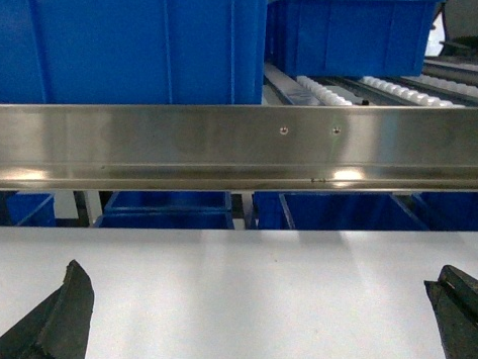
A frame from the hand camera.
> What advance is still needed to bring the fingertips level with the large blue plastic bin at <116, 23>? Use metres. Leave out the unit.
0.368
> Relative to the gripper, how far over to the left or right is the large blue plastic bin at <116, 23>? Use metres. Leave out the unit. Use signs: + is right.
-0.119
